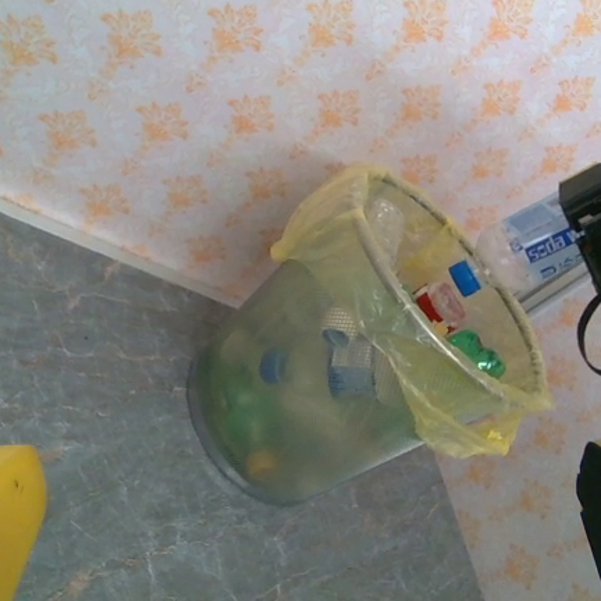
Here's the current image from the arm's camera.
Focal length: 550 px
Which way is the blue label at (539, 239), left or right of the gripper jaws?
=> right
Please estimate how far the blue label at (539, 239) lies ahead of the gripper tips along its pointing axis. Report lengths in centimetres. A rough figure will do.
=> 37 centimeters
